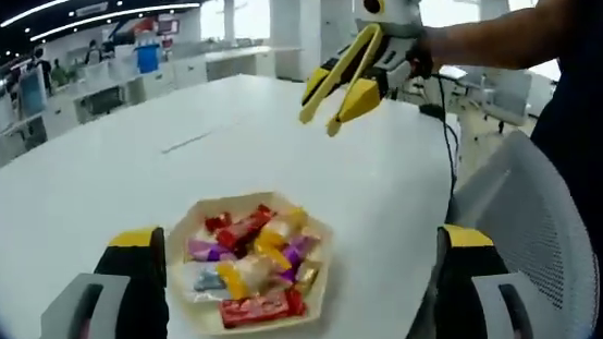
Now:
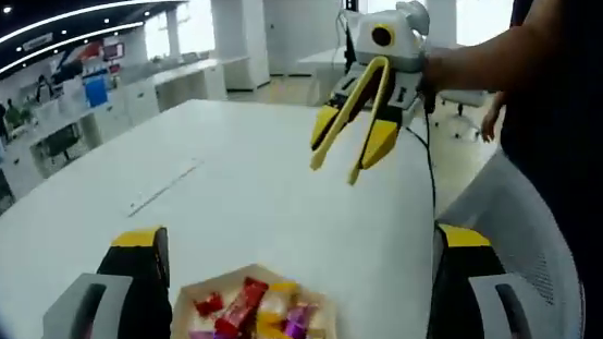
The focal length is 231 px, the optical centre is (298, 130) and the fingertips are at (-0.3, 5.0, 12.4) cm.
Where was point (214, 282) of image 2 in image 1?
[229, 202]
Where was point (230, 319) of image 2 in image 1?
[232, 231]
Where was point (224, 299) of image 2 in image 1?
[233, 219]
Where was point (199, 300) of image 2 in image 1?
[210, 216]
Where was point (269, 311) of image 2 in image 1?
[272, 231]
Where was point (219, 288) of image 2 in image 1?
[232, 209]
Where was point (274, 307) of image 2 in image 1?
[278, 229]
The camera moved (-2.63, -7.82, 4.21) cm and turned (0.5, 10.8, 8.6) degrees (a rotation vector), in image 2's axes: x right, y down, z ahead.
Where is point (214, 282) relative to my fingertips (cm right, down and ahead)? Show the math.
In image 1: (229, 202)
Lens distortion: too large to triangulate
Depth by eye ≈ 24.1 cm
Right of the camera ≈ -11.1 cm
Down from the camera ≈ 20.1 cm
Offset = (right, down, depth) − fingertips = (-11.1, 20.1, 24.1) − (-0.3, 5.0, 12.4) = (-10.8, 15.1, 11.7) cm
Would closing now pinch that exact spot? no
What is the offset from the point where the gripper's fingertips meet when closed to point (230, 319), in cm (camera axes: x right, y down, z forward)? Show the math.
In image 1: (232, 231)
Lens distortion: too large to triangulate
Depth by eye ≈ 18.7 cm
Right of the camera ≈ -7.8 cm
Down from the camera ≈ 21.5 cm
Offset = (right, down, depth) − fingertips = (-7.8, 21.5, 18.7) − (-0.3, 5.0, 12.4) = (-7.5, 16.5, 6.3) cm
Would closing now pinch that exact spot? no
